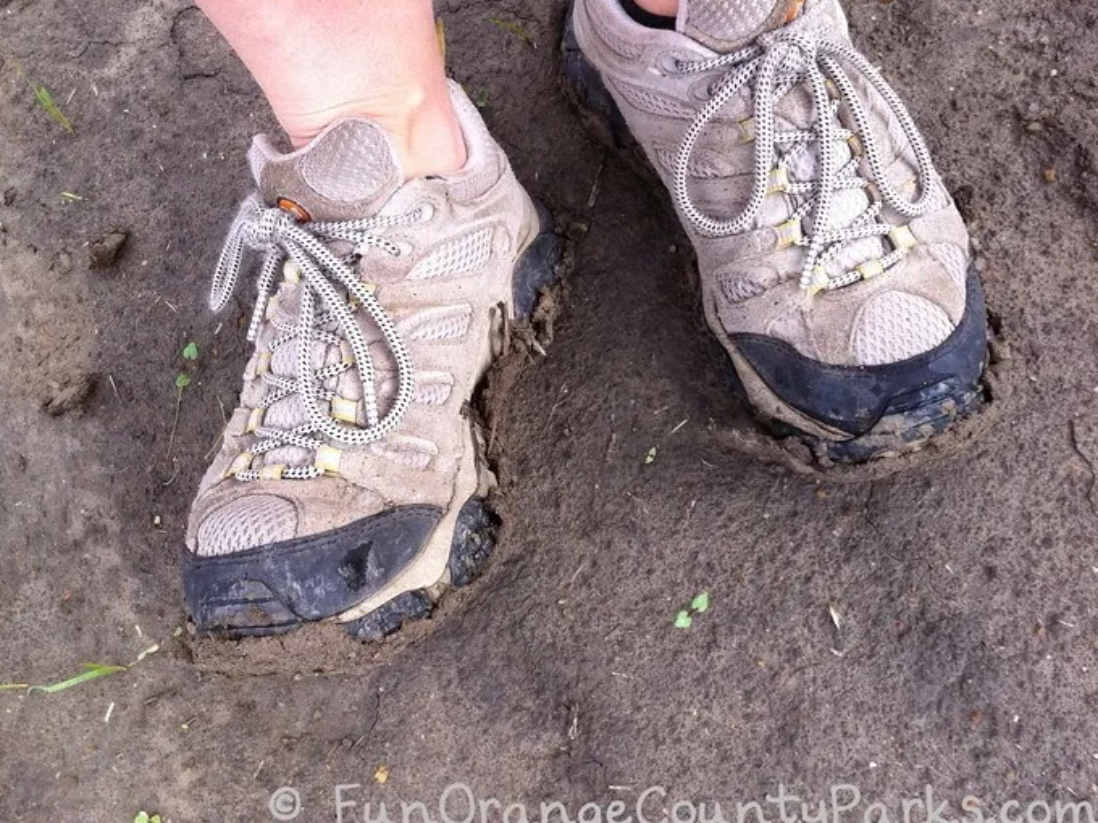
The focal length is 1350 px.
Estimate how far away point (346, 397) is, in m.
0.547
